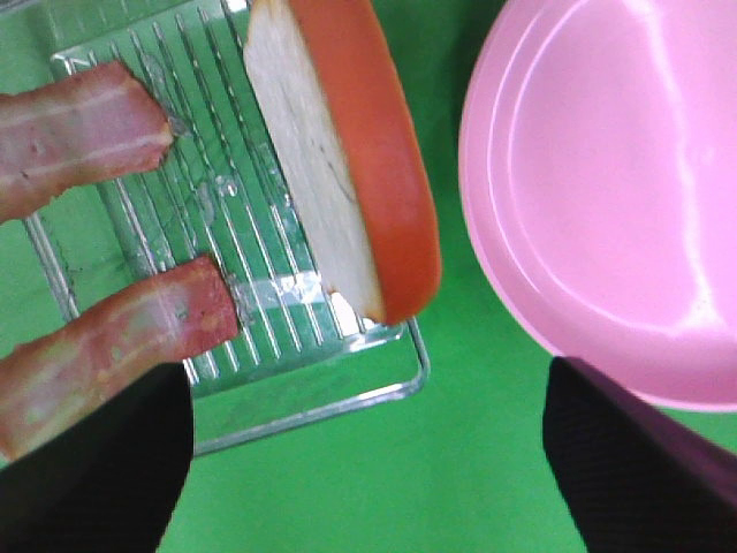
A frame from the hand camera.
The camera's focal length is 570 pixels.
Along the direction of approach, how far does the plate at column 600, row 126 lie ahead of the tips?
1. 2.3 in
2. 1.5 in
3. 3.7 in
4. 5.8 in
4. 5.8 in
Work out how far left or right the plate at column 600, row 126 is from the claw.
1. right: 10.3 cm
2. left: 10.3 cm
1. right: 10.3 cm
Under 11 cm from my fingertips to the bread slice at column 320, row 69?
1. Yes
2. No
1. Yes
